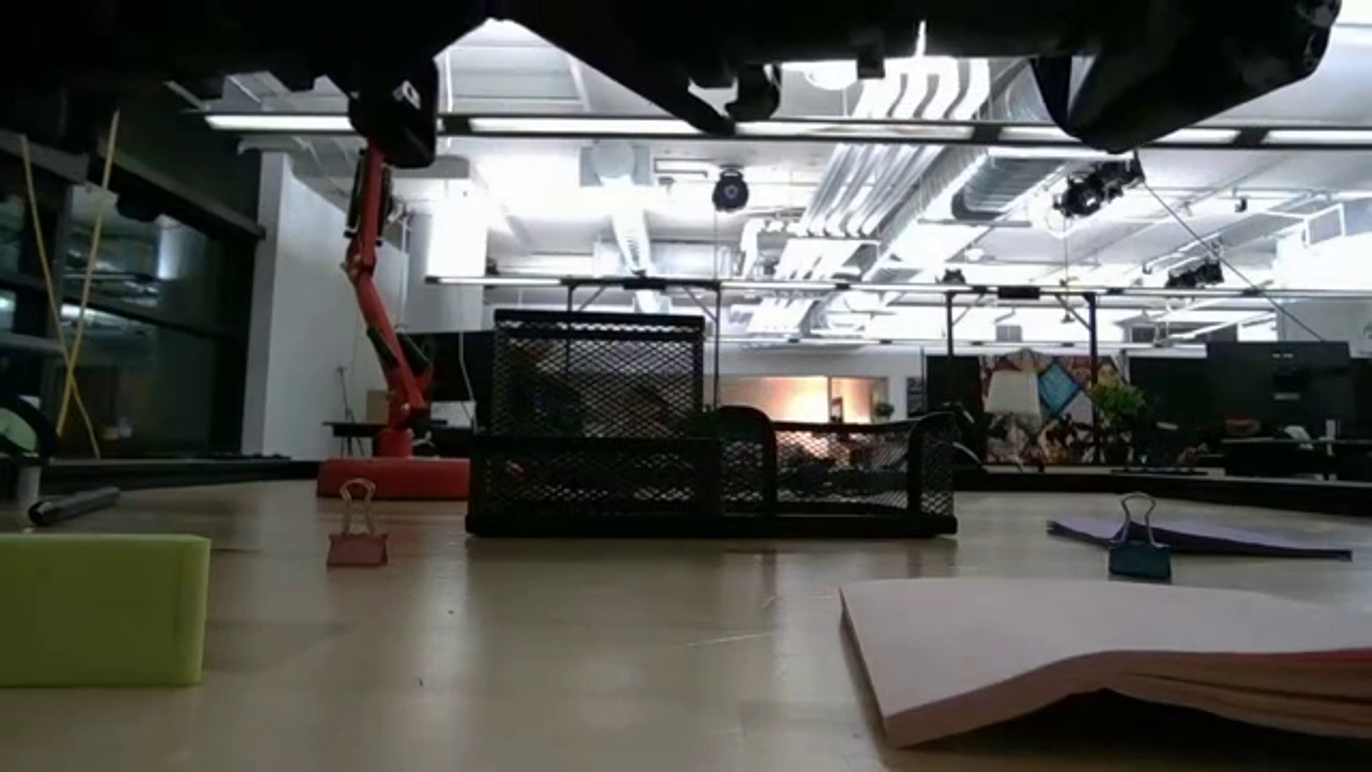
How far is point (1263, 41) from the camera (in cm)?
20.4
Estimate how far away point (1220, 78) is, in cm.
21.1
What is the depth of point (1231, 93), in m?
0.217
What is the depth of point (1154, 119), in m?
0.235
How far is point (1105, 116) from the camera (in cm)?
24.0
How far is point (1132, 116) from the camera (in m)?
0.236
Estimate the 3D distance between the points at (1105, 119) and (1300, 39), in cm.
5.2
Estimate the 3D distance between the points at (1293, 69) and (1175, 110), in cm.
3.0
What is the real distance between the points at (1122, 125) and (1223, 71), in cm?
3.3
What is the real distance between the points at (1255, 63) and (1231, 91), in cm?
1.3
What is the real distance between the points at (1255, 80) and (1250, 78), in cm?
0.2
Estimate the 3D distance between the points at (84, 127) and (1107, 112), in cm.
43.2
